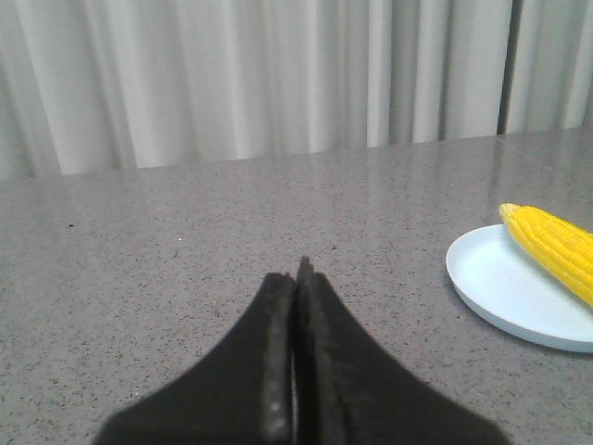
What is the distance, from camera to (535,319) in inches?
15.16

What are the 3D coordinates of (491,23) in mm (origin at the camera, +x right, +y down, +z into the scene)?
(324, -297, 765)

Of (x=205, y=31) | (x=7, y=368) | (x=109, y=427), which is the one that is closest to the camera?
(x=109, y=427)

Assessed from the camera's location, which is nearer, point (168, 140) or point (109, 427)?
point (109, 427)

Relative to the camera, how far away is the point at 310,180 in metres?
0.704

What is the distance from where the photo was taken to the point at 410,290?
43.4cm

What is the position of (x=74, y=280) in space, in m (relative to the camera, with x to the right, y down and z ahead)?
(-0.238, 0.084, 0.489)

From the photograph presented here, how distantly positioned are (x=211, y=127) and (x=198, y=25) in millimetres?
167

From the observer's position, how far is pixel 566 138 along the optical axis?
2.624 ft

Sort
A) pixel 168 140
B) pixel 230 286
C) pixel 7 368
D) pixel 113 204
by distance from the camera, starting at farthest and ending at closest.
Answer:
pixel 168 140
pixel 113 204
pixel 230 286
pixel 7 368

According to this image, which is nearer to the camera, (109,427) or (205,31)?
(109,427)

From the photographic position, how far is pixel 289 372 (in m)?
0.078

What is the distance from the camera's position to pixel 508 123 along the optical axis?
33.33 inches

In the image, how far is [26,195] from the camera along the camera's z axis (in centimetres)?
72.2

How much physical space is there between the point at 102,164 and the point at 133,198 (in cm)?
18.0

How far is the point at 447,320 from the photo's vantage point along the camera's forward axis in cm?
39.5

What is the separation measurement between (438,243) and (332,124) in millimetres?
373

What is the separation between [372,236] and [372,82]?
0.359 meters

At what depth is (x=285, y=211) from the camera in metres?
0.608

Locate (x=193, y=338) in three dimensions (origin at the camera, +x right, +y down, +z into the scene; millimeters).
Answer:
(-90, 118, 393)

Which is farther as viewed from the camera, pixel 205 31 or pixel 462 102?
pixel 462 102

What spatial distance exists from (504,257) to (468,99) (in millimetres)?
446

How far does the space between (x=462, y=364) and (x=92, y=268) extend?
393 mm
